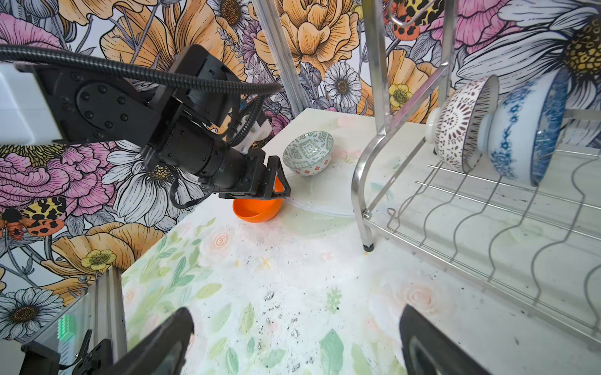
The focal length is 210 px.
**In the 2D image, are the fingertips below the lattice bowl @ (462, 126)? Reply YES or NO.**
YES

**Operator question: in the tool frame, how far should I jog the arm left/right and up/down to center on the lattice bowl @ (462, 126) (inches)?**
right 7.8, up 1.9

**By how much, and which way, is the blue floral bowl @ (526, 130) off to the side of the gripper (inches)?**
right 9.1

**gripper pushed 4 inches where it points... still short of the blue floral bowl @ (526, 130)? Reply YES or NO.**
YES

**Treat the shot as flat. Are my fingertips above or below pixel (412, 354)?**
above

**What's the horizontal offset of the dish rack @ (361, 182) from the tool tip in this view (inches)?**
right 3.2

